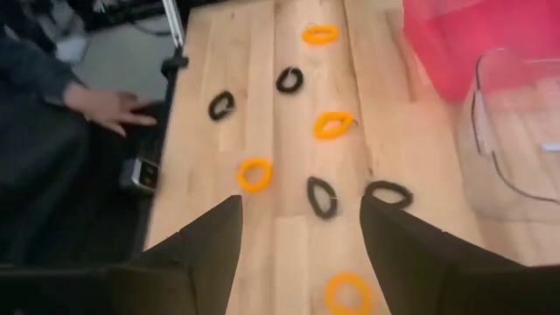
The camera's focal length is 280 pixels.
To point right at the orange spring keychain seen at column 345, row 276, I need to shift seven centimetres to the right and twenty centimetres down.
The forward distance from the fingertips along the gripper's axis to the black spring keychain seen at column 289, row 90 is thirty-nine centimetres.
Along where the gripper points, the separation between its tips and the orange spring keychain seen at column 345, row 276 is seventeen centimetres.
